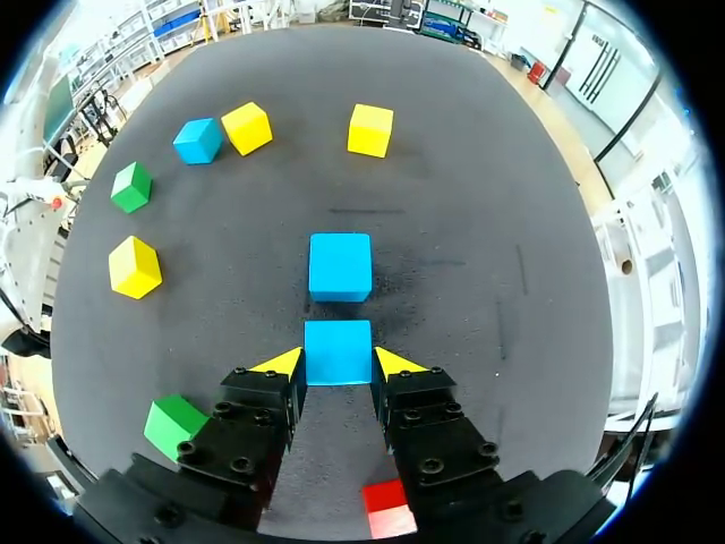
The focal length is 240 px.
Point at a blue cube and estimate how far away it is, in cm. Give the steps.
Pixel: (339, 351)
Edge pixels: (305, 354), (372, 352)
Apparent span = sqrt((372 - 305)^2 + (354 - 352)^2) = 67 px
Actual span ≈ 3.0 cm
Depth = focal length * actual span / apparent span = 240 * 3.0 / 67 = 10.7 cm
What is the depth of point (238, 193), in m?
0.161
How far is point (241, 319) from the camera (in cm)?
13.3
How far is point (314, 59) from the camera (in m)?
0.241
